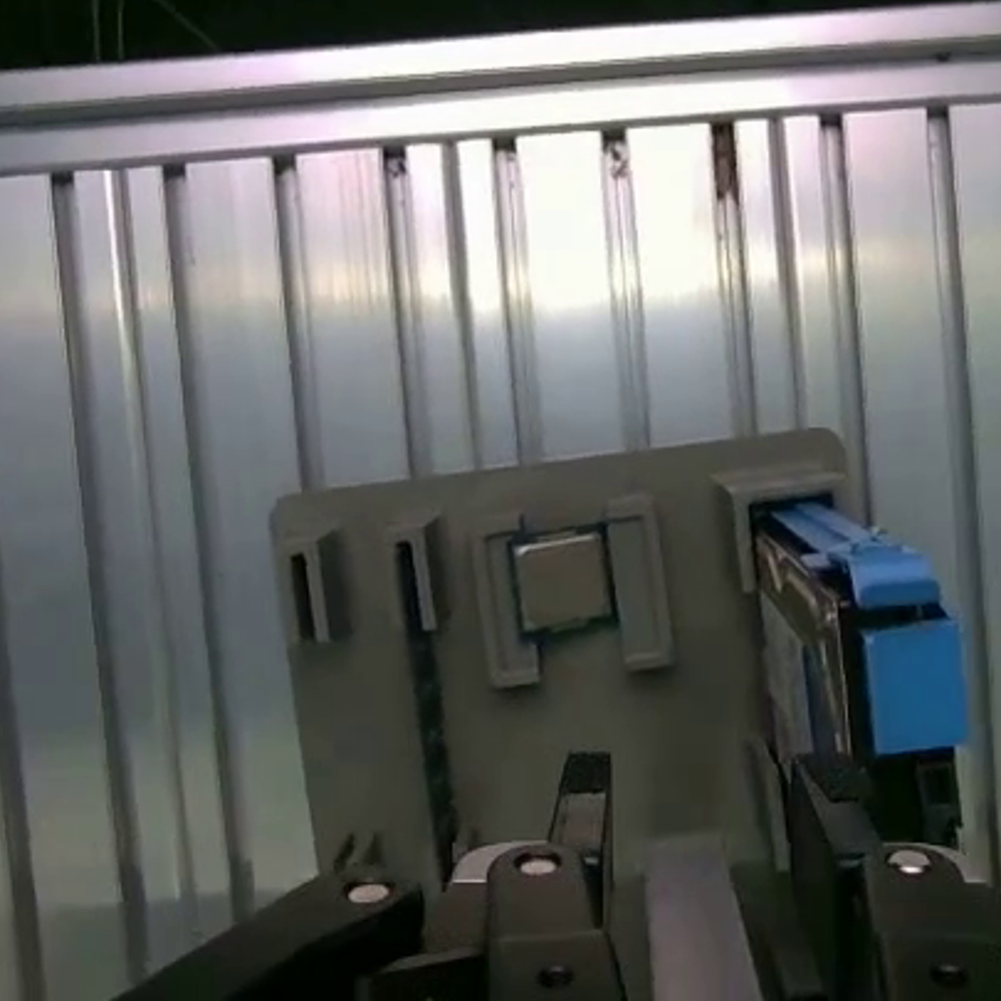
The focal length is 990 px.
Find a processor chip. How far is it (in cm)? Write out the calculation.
Pixel: (562, 584)
Opposite edges: (556, 532), (567, 628)
Apparent size = √((567 - 556)² + (628 - 532)²) = 97 px
Physical size ≈ 3.4 cm
Distance from the camera = focal length × physical size / apparent size = 990 × 3.4 / 97 = 34.7 cm
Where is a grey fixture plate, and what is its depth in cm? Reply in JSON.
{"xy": [364, 752], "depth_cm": 35.2}
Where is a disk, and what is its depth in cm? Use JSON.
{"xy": [846, 616], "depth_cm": 20.6}
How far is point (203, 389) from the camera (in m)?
0.356
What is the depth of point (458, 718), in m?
0.352
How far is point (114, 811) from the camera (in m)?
0.358
